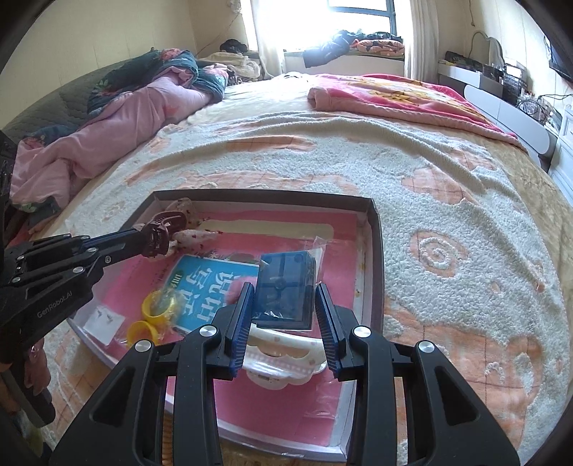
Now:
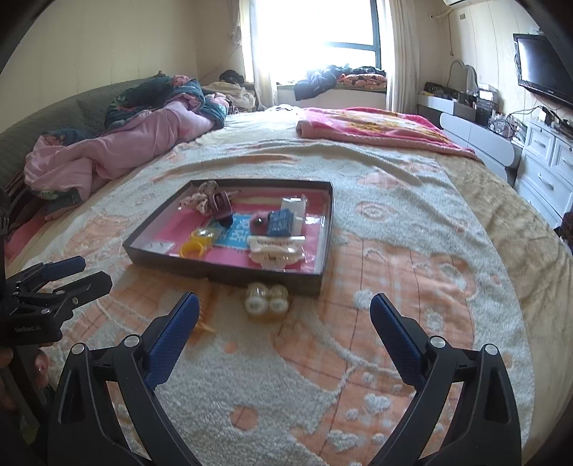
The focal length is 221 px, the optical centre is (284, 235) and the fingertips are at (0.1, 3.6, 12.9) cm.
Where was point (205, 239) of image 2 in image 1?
[160, 318]
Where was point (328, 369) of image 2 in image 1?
out of view
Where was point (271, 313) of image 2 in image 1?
out of view
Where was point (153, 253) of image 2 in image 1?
[94, 341]
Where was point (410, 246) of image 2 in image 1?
[487, 330]
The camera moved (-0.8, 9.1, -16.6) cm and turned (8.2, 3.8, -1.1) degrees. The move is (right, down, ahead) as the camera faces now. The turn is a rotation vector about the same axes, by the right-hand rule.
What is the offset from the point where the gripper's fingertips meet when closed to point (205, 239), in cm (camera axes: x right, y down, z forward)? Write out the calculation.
Same point in image 1: (160, 318)
Lens distortion: too large to triangulate
Depth by eye ≈ 31.3 cm
Right of the camera ≈ -11.7 cm
Down from the camera ≈ 0.6 cm
From the fingertips = (right, down, depth) − fingertips = (-11.7, 0.6, 31.3) − (0.1, 3.6, 12.9) = (-11.8, -3.0, 18.4) cm
Is that point where the fingertips would close? no
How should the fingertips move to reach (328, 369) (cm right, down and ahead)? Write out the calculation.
Same point in image 1: out of view, so can't triangulate
Depth by eye ≈ 16.8 cm
Right of the camera ≈ 3.9 cm
Down from the camera ≈ 12.0 cm
From the fingertips = (right, down, depth) − fingertips = (3.9, 12.0, 16.8) − (0.1, 3.6, 12.9) = (3.8, 8.4, 3.9) cm
Is that point where the fingertips would close? no
